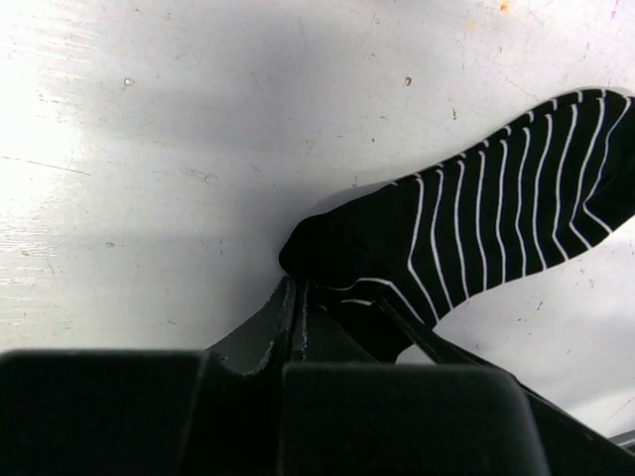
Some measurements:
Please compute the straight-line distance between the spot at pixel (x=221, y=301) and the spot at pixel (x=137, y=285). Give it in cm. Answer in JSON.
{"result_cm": 3.1}
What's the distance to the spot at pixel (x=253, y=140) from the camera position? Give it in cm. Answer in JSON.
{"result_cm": 12.4}
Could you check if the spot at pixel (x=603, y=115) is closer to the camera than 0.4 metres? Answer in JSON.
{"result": true}
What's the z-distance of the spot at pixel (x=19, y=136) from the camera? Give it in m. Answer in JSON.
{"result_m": 0.100}
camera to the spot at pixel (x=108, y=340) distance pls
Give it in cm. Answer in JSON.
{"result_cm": 13.6}
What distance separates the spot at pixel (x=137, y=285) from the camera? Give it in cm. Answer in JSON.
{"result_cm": 13.0}
